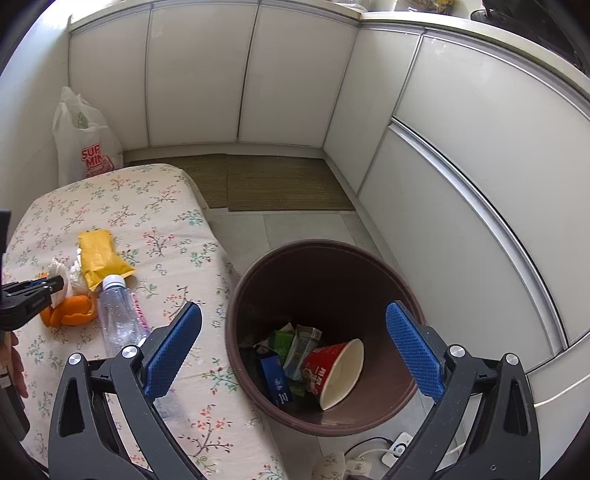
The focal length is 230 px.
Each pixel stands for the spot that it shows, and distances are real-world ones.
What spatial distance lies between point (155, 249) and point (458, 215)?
0.575 meters

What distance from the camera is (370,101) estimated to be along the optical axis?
644mm

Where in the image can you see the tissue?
(61, 271)

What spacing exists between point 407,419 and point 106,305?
2.135 feet

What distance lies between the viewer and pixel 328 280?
369mm

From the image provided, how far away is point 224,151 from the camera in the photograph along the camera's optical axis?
3.066 ft

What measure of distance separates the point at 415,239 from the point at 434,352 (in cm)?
53.8

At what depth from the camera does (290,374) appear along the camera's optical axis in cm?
40.7

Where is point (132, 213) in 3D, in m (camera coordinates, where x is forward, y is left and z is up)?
(0.323, 0.288, 0.048)

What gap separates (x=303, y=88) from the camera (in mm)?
784

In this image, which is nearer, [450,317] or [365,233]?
[450,317]

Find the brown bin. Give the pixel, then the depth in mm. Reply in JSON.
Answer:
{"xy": [325, 266], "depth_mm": 348}

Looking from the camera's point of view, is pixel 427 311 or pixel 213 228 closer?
pixel 427 311

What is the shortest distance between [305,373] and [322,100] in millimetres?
978

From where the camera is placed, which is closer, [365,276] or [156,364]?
[156,364]

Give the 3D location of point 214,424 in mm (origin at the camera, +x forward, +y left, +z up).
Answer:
(166, 83, -188)

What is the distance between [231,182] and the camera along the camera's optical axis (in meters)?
0.849

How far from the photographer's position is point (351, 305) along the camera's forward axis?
1.267 ft

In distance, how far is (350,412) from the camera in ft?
0.864
